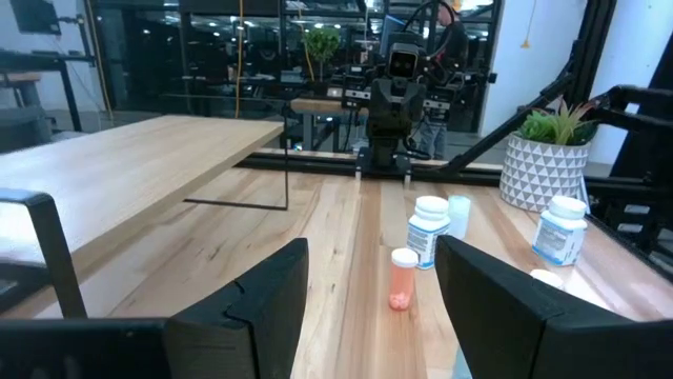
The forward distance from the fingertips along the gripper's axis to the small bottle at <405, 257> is 201 millimeters.
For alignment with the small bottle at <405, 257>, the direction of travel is right.
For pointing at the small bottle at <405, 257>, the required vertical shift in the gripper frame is down.
